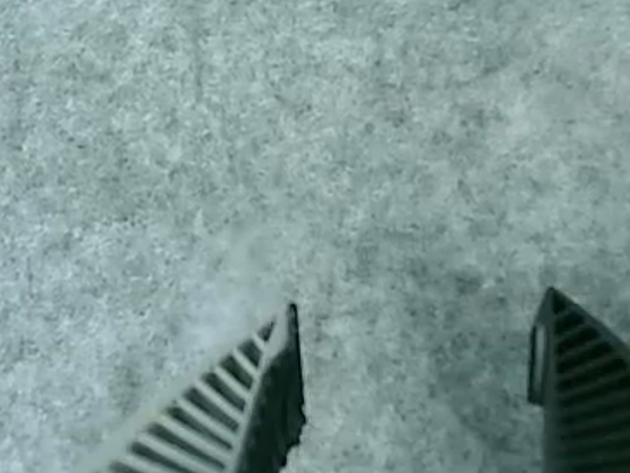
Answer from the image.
Between the surface at (4, 33) and the surface at (428, 439), the distance is 0.15 m.
The vector from the surface at (487, 42) to the surface at (100, 218) has a length of 0.09 m.
Depth-wise, of the surface at (130, 106) and the surface at (487, 42), the nearer is the surface at (487, 42).
Seen from the camera, the surface at (4, 33) lies at a depth of 0.20 m.
The distance from the camera to the surface at (100, 218) is 0.18 m.
The nearer to the camera, of the surface at (428, 439) and the surface at (154, 189), is the surface at (428, 439).
The surface at (313, 38) has a depth from the camera of 0.15 m.
